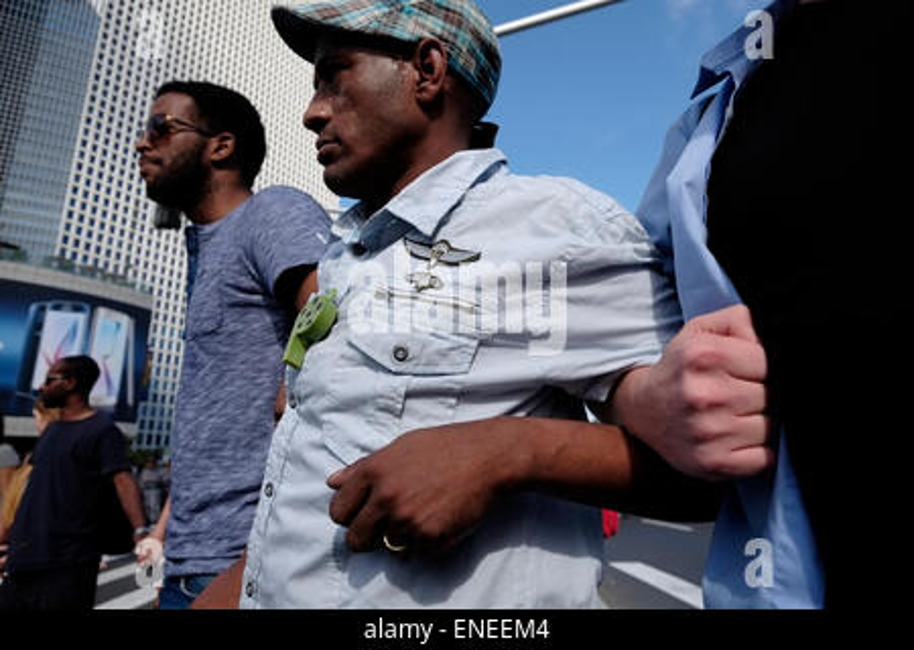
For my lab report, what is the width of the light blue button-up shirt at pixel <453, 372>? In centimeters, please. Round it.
49 cm

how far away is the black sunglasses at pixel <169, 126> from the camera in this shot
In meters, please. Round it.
1.24 m

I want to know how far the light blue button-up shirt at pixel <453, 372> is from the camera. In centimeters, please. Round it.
66 cm

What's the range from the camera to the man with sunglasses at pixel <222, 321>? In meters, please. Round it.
1.03 m

